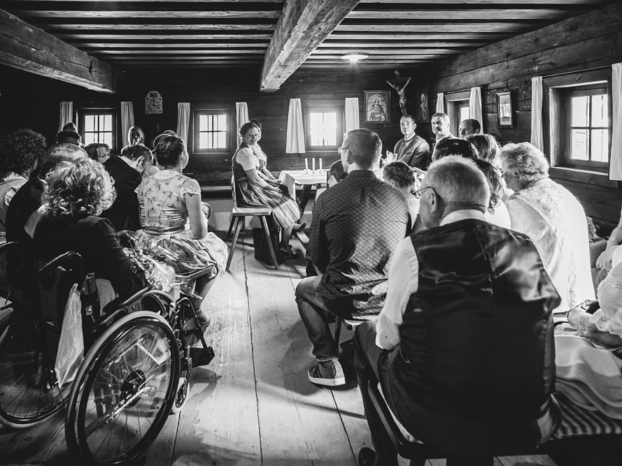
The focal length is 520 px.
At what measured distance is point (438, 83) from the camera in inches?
338

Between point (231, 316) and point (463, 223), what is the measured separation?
9.02ft

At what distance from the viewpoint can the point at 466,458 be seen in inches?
61.9

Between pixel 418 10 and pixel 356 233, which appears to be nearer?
pixel 356 233

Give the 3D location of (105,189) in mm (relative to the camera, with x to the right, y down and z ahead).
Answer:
(-905, -191, 2302)

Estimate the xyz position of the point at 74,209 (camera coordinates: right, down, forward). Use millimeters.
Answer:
(-1002, -101, 2207)

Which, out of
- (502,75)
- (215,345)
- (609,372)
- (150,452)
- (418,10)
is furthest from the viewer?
(502,75)

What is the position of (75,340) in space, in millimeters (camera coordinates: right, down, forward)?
(-949, 435, 2104)

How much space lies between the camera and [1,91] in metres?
9.29

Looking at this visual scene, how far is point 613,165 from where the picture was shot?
458cm

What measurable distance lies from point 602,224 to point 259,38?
401 cm

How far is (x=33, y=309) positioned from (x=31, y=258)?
0.27m

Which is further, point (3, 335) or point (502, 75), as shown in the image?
point (502, 75)

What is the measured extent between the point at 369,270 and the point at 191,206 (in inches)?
49.9

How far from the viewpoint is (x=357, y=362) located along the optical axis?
2075 mm

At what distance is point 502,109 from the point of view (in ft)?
21.6

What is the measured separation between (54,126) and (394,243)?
8882mm

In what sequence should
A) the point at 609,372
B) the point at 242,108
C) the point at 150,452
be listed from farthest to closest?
the point at 242,108 > the point at 150,452 > the point at 609,372

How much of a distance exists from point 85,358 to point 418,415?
1.20m

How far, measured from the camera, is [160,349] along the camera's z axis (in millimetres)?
2325

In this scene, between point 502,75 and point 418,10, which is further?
point 502,75

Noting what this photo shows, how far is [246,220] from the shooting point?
8026mm

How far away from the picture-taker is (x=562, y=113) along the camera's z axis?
5.59 meters
